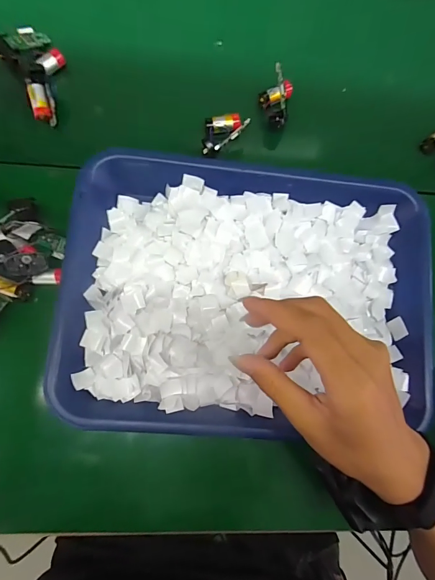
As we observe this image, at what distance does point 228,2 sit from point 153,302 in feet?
1.15

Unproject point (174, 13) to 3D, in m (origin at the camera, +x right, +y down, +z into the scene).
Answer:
(-0.047, -0.304, 0.411)

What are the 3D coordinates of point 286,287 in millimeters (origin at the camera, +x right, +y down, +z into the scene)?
(66, -2, 329)

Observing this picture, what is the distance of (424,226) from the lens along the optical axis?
0.33 meters

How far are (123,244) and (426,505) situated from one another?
1.018ft

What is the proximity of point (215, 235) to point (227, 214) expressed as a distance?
0.03 metres

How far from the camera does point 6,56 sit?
1.242 feet

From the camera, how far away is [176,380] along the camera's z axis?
12.01 inches

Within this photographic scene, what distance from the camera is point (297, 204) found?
1.163ft

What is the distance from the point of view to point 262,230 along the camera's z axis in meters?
0.35

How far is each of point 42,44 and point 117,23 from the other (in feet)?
0.27

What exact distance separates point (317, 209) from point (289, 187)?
0.04 m

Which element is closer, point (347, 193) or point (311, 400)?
point (311, 400)

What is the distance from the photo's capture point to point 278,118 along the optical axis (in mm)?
371

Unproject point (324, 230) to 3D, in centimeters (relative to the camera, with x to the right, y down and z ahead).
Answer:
(10.8, -6.0, 35.1)

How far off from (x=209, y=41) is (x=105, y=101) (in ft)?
0.45

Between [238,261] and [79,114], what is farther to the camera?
[79,114]

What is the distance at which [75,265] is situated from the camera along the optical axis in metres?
0.32

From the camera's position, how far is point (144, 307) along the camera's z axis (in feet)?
1.05

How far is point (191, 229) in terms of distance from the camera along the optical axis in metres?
0.34

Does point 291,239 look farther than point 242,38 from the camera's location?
No

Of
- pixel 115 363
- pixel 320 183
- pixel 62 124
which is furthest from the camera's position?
pixel 62 124

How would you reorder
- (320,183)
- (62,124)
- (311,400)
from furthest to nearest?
(62,124) > (320,183) > (311,400)
